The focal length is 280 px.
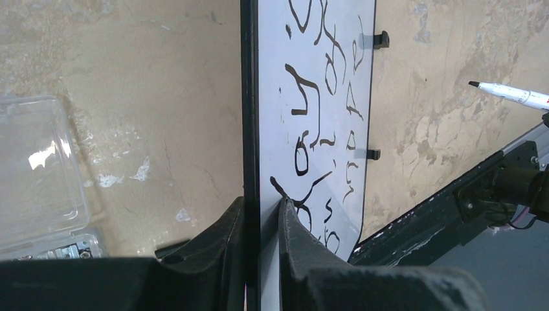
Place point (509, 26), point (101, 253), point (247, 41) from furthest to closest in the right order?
1. point (509, 26)
2. point (101, 253)
3. point (247, 41)

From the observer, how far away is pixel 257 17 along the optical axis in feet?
0.353

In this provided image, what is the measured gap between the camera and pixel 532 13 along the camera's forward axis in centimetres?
46.9

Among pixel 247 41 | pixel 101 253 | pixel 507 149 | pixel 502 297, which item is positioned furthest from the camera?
pixel 502 297

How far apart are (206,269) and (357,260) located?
1.367 ft

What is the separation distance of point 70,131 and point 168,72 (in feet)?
0.383

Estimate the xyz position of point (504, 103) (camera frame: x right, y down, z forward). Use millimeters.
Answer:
(397, -96, 485)

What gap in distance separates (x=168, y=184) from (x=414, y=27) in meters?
0.399

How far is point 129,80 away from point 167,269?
30.6 cm

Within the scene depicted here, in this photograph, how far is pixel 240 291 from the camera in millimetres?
99

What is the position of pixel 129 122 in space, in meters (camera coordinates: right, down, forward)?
(-0.162, -0.038, 0.301)

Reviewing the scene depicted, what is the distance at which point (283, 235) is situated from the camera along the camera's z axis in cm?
9.4

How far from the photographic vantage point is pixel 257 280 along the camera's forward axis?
12.5 centimetres

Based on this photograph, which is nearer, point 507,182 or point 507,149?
point 507,182

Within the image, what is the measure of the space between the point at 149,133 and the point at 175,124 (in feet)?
0.098

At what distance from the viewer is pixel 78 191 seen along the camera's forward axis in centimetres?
29.5

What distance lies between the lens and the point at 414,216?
45.7 centimetres

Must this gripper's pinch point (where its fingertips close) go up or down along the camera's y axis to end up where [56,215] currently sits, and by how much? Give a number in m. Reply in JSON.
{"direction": "down", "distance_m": 0.037}

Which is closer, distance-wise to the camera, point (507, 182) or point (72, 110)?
point (72, 110)

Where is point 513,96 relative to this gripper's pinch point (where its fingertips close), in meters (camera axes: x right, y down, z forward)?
(0.164, -0.065, 0.035)

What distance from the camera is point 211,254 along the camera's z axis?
7.6 cm

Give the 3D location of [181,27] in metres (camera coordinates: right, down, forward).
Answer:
(-0.106, -0.142, 0.301)

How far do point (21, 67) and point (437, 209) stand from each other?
1.911 feet

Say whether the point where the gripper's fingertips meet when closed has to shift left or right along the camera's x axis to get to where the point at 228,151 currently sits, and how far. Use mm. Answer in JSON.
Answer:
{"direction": "left", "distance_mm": 54}

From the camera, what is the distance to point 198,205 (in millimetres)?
341

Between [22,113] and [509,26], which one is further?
[509,26]

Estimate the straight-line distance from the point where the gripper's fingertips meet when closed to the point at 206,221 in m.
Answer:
0.223
